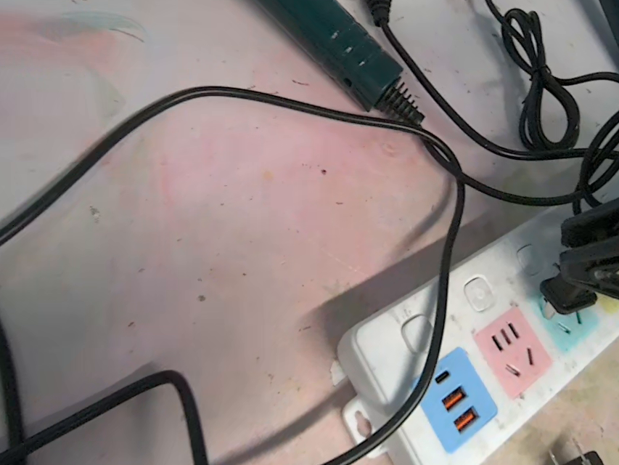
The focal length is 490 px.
Query: How long would a straight line from the black plug seen at [570, 290] to the spot at [293, 179] be (millimetres)? Number only.
Result: 154
Query: How long would a straight line from the spot at [344, 213] to the spot at [232, 86] be (millimetres)? Number only.
Result: 94
Query: How long would a straight line from the spot at [95, 307] to the spot at [269, 157] be (millimetres)? Number only.
Result: 107
